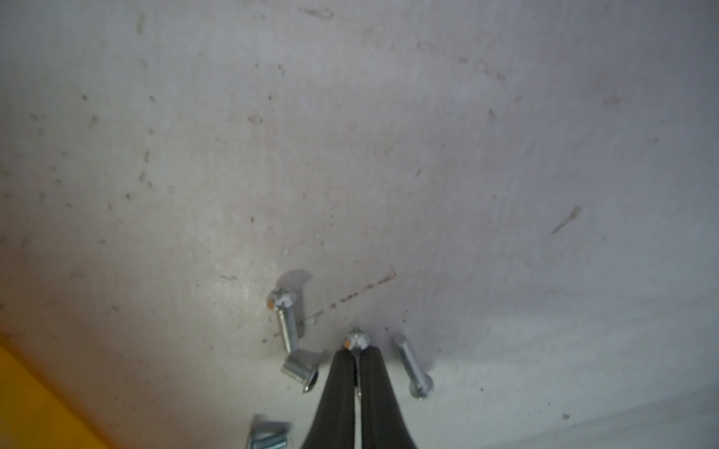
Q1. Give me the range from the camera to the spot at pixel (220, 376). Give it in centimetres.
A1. 9.9cm.

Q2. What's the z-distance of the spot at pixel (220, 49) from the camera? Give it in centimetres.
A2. 7.0cm.

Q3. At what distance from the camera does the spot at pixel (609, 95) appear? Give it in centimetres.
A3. 7.9cm.

